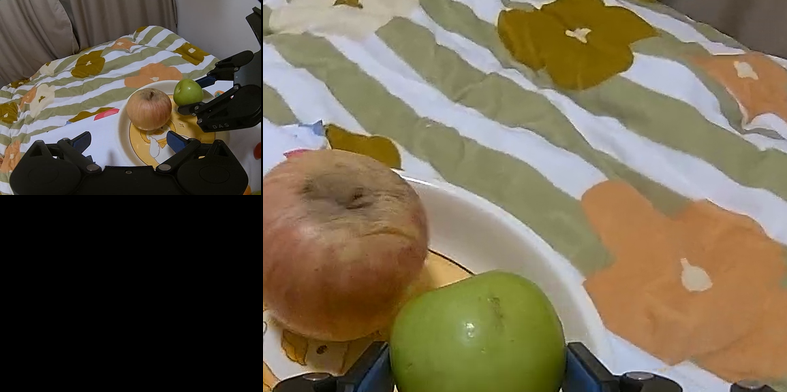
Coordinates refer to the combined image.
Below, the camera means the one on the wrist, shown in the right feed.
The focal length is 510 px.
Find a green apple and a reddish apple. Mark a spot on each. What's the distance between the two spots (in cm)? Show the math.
Green apple: at (478, 353), depth ≈ 11.9 cm
Reddish apple: at (335, 244), depth ≈ 15.6 cm
Offset across the image ≈ 5.1 cm
Depth offset = 15.6 − 11.9 = 3.7 cm
Total distance = √(offset across the image² + depth offset²) = √(5.1² + 3.7²) = 6.3 cm
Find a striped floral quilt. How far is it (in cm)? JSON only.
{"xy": [671, 120], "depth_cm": 60.5}
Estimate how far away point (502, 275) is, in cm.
13.5
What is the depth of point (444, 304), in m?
0.127
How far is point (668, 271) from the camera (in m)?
0.478
